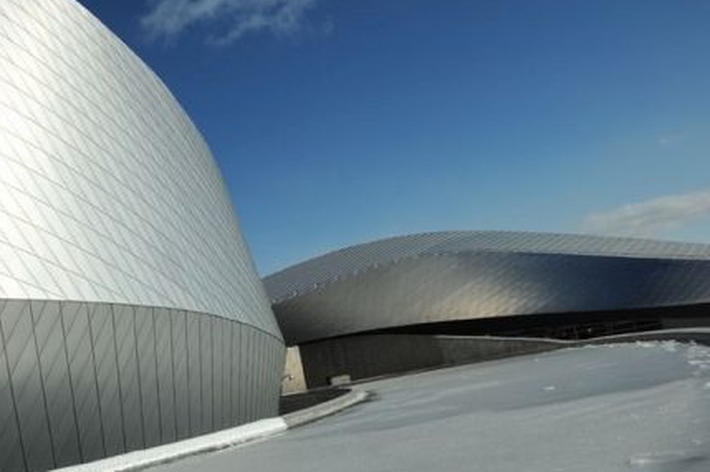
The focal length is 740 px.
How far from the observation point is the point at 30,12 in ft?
64.4

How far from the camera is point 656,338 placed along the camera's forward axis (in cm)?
3343

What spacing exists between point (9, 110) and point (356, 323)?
41.7 meters

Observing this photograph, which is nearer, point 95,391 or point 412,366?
point 95,391

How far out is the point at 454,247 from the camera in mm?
55583

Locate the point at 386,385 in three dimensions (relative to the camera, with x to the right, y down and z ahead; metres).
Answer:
(1.51, 7.37, 36.67)

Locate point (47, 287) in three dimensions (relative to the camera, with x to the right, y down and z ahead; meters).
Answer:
(-5.65, 0.94, 13.15)

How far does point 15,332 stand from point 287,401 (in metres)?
28.5

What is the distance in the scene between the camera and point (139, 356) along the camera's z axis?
15773 mm

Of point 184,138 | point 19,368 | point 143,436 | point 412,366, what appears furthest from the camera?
point 412,366

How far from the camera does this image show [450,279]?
54654 mm

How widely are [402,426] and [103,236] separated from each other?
8.03 metres

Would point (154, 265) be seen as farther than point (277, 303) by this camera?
No

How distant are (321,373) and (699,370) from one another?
4466 cm

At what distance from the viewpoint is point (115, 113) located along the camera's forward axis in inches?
861

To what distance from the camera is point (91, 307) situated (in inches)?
554

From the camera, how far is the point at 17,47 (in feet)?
58.7

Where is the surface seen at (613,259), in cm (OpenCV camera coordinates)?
(1832, 174, 5519)

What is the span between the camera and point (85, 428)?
1402cm

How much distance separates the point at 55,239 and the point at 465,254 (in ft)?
139

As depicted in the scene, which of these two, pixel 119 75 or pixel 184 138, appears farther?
pixel 184 138

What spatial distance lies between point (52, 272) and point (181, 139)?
52.0ft

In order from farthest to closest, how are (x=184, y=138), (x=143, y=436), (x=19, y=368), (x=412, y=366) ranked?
1. (x=412, y=366)
2. (x=184, y=138)
3. (x=143, y=436)
4. (x=19, y=368)
